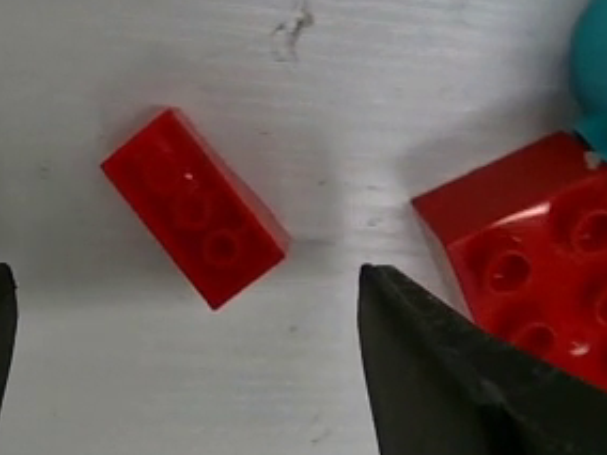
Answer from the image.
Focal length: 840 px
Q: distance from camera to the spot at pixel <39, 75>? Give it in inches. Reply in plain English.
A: Seen from the camera, the spot at pixel <39, 75> lies at a depth of 5.5 in.
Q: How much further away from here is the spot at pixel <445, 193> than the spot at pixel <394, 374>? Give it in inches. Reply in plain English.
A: The additional distance from the camera to the spot at pixel <445, 193>, beyond the spot at pixel <394, 374>, is 1.5 in.
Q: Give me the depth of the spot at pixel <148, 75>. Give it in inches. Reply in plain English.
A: The camera is separated from the spot at pixel <148, 75> by 5.6 in.
